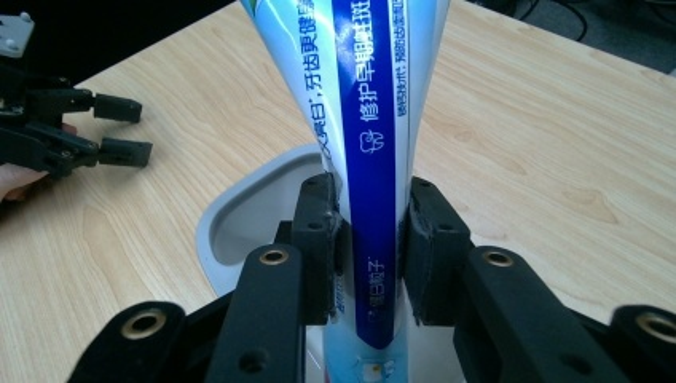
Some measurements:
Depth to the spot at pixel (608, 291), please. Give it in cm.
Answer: 21.4
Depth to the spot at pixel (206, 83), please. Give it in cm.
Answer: 38.3
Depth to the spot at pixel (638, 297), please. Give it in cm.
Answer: 21.0
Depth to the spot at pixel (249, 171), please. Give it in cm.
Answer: 30.6
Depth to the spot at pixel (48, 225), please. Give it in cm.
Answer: 29.7
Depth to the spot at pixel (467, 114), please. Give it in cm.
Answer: 31.1
